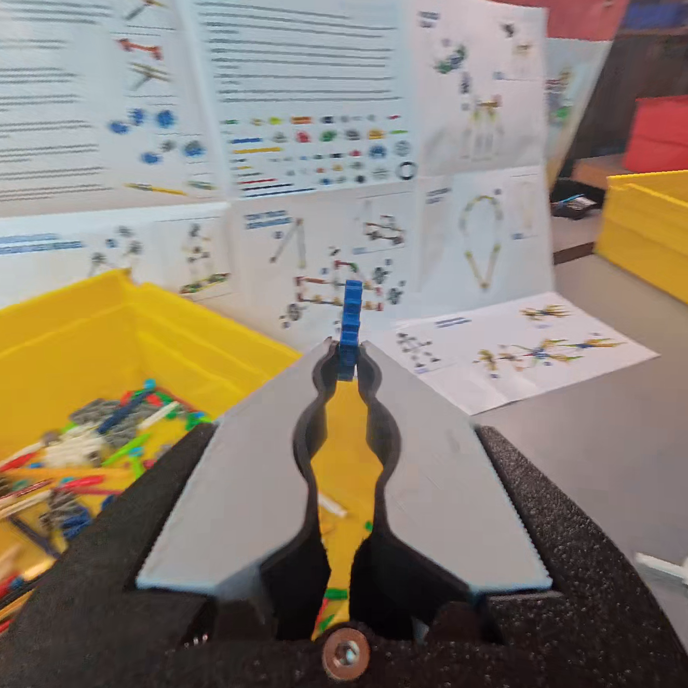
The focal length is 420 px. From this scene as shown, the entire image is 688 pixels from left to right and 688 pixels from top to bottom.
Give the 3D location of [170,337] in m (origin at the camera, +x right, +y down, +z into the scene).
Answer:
(-0.131, -0.003, 0.319)

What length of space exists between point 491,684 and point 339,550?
0.714ft

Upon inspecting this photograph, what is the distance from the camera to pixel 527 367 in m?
0.405

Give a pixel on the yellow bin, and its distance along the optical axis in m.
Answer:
[81, 322], 0.320 m

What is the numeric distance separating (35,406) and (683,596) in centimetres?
44.2

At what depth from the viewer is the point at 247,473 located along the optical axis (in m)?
0.081

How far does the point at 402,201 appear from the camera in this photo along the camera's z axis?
0.422 meters

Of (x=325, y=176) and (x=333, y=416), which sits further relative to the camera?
(x=325, y=176)

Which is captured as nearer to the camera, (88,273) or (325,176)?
(88,273)

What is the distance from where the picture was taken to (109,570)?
0.206 ft

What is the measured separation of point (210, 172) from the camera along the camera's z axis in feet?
1.090

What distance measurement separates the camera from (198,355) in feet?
1.003

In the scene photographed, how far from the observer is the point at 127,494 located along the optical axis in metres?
0.076

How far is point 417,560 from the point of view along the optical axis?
6.4 cm

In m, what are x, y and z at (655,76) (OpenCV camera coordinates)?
(1.885, -1.597, 2.694)

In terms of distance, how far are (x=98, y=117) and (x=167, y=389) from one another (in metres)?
0.195

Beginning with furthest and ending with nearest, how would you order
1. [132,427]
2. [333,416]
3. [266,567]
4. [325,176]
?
[325,176]
[132,427]
[333,416]
[266,567]

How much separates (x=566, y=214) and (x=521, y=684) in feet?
2.734
